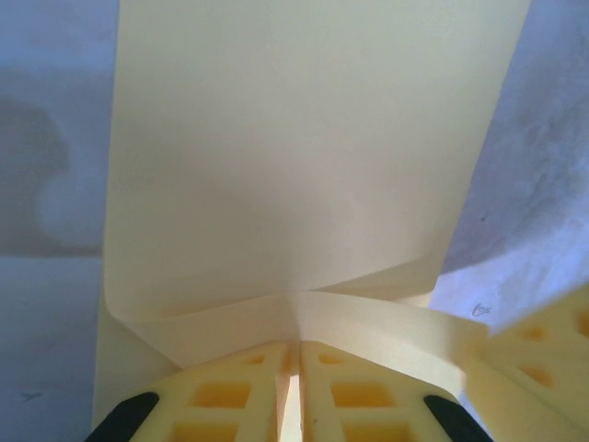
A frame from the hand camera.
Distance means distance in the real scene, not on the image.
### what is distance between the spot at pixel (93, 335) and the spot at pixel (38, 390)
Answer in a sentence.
Measured in 3D, the distance from the spot at pixel (93, 335) to the spot at pixel (38, 390) is 1.3 cm.

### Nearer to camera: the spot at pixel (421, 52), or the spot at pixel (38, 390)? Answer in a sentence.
Between the spot at pixel (421, 52) and the spot at pixel (38, 390), the one closer to the camera is the spot at pixel (38, 390).

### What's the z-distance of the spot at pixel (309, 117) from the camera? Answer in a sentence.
The distance from the camera to the spot at pixel (309, 117) is 7.5 cm.

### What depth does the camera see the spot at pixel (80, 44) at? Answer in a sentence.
In this image, the depth of the spot at pixel (80, 44) is roughly 5.1 cm.

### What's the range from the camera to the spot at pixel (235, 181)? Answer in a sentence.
The camera depth at the spot at pixel (235, 181) is 7.1 cm.

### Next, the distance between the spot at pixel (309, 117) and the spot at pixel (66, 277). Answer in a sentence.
Measured in 3D, the distance from the spot at pixel (309, 117) to the spot at pixel (66, 277) is 5.4 cm.

